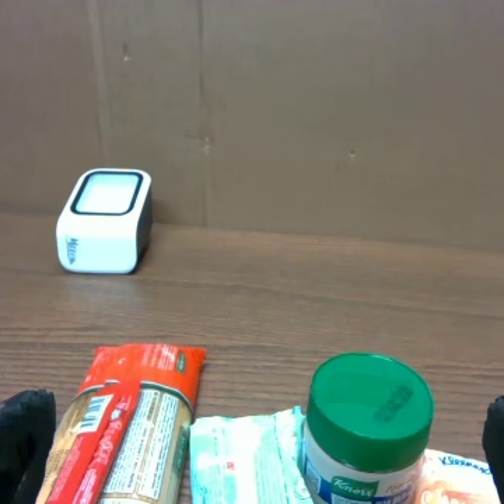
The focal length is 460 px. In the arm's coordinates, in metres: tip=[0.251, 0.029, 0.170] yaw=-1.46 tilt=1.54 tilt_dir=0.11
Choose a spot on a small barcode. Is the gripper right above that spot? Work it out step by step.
Small barcode: at (100, 401)
Going straight down, the gripper lands: below the picture
Offset right in the picture ≈ -0.104 m
Offset up in the picture ≈ 0.145 m
Picture right, in the arm's axes = (cos(yaw), sin(yaw)) = (cos(-1.46), sin(-1.46)) = (0.111, -0.994)
Picture up, in the arm's axes = (-sin(yaw), cos(yaw)) = (0.994, 0.111)
Move = offset right × picture right + offset up × picture up = -0.104 × (0.111, -0.994) + 0.145 × (0.994, 0.111) = (0.133, 0.119) m
Target = tip + move = (0.251, 0.029) + (0.133, 0.119) = (0.384, 0.148) m
Length of the move = √(0.133² + 0.119²) = 0.178 m
Lined up (within 0.02 m)? 0.178 ≥ 0.02, so no
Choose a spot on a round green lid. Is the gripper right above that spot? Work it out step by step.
Round green lid: at (371, 405)
Going straight down, the gripper lands: below the picture
Offset right in the picture ≈ 0.055 m
Offset up in the picture ≈ 0.104 m
Picture right, in the arm's axes = (cos(yaw), sin(yaw)) = (cos(-1.46), sin(-1.46)) = (0.111, -0.994)
Picture up, in the arm's axes = (-sin(yaw), cos(yaw)) = (0.994, 0.111)
Move = offset right × picture right + offset up × picture up = 0.055 × (0.111, -0.994) + 0.104 × (0.994, 0.111) = (0.109, -0.043) m
Target = tip + move = (0.251, 0.029) + (0.109, -0.043) = (0.360, -0.014) m
Length of the move = √(0.109² + (-0.043)²) = 0.117 m
Lined up (within 0.02 m)? 0.117 ≥ 0.02, so no
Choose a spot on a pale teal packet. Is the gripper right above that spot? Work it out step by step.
Pale teal packet: at (242, 448)
Going straight down, the gripper lands: below the picture
Offset right in the picture ≈ -0.012 m
Offset up in the picture ≈ 0.125 m
Picture right, in the arm's axes = (cos(yaw), sin(yaw)) = (cos(-1.46), sin(-1.46)) = (0.111, -0.994)
Picture up, in the arm's axes = (-sin(yaw), cos(yaw)) = (0.994, 0.111)
Move = offset right × picture right + offset up × picture up = -0.012 × (0.111, -0.994) + 0.125 × (0.994, 0.111) = (0.123, 0.026) m
Target = tip + move = (0.251, 0.029) + (0.123, 0.026) = (0.374, 0.055) m
Length of the move = √(0.123² + 0.026²) = 0.126 m
Lined up (within 0.02 m)? 0.126 ≥ 0.02, so no
